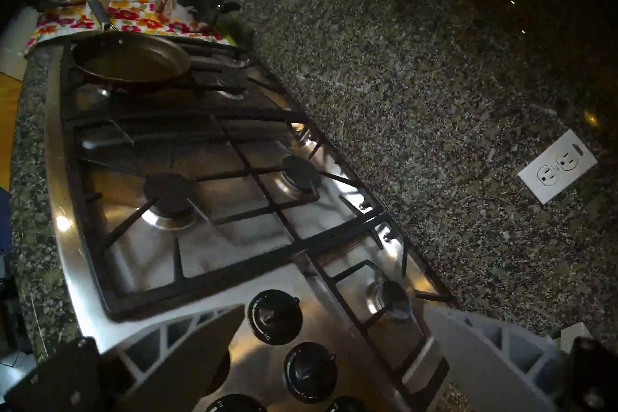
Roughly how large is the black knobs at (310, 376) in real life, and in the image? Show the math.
Actual span ≈ 6.8 cm
Edges: (310, 341), (310, 403)
Span in pixels = 403 - 341 = 62 px
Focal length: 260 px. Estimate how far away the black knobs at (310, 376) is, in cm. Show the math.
Distance from the camera = focal length * actual span / span in pixels = 260 * 6.8 / 62 = 28.5 cm
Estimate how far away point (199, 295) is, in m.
0.283
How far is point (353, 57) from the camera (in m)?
0.561
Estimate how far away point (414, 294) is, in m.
0.457
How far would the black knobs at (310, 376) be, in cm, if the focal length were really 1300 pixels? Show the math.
Distance from the camera = focal length * actual span / span in pixels = 1300 * 6.8 / 62 = 142.6 cm
